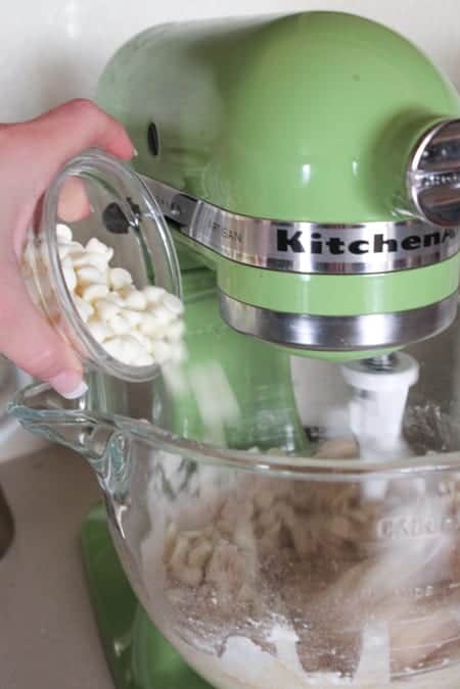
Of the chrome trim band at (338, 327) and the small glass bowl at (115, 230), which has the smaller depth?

the chrome trim band

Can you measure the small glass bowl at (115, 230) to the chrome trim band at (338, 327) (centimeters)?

The distance is about 14.5cm.

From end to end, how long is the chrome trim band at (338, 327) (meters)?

0.095m or so.

